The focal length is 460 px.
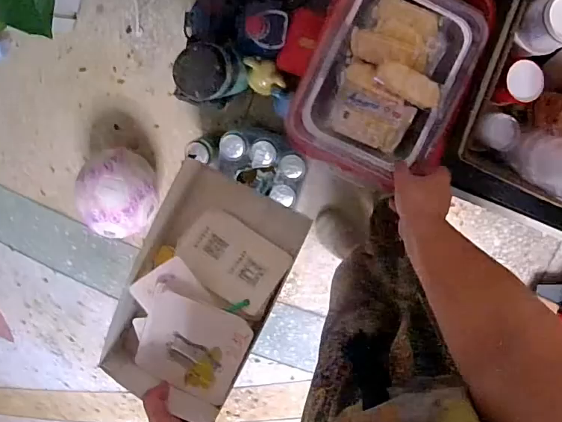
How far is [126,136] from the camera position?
113.1cm

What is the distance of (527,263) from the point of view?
1070mm

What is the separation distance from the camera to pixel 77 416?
154.5 cm

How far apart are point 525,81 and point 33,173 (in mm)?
1239

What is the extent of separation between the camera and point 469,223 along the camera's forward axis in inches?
42.43

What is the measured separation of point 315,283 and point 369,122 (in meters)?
0.731

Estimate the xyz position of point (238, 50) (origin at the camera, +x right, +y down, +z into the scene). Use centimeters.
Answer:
(-9.1, -32.4, 89.3)

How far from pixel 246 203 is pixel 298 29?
533 millimetres

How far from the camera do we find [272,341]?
124.8cm

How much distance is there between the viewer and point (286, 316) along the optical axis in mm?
1236

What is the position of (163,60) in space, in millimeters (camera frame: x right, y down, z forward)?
(-297, -365, 1070)

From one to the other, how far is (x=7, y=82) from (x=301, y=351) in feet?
3.832

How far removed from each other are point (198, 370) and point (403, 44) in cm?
43.0

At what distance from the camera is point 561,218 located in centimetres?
63.7

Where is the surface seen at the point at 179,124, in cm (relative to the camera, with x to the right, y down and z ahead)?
(-25.2, -20.9, 109.6)

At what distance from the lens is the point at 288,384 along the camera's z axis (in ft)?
4.345

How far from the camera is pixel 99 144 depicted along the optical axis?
3.761ft
